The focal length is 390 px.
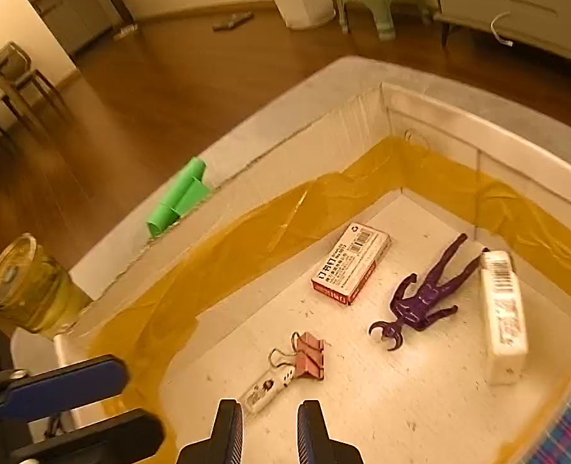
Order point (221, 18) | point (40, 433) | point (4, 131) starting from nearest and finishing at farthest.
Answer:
point (40, 433) → point (221, 18) → point (4, 131)

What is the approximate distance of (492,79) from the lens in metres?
1.265

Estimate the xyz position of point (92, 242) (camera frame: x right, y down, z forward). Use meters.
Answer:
(-0.733, 0.014, 1.361)

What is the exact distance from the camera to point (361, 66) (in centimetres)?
58.1

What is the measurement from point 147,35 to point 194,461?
14.206 ft

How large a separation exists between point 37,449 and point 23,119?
14.169 ft

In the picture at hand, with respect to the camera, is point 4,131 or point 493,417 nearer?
point 493,417

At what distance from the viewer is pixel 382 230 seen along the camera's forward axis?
34.7 cm

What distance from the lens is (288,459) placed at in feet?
0.781

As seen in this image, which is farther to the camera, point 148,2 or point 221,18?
point 148,2

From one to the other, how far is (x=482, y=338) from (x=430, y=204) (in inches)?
5.15

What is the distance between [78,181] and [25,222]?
395 millimetres

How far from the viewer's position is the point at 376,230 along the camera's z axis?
33.1cm

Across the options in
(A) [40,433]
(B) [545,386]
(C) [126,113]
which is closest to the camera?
(B) [545,386]

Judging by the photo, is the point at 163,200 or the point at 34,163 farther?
the point at 34,163

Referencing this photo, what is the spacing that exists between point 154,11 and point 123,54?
0.939 metres

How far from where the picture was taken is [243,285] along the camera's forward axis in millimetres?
311

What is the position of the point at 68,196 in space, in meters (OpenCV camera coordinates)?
(-1.060, -0.219, 1.720)

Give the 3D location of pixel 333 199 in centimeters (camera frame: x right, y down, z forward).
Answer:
(4.0, -2.8, 32.1)

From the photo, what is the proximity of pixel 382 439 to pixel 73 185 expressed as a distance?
1971mm

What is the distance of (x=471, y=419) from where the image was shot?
217 millimetres

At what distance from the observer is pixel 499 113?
0.416 metres

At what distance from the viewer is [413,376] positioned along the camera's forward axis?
0.826 ft
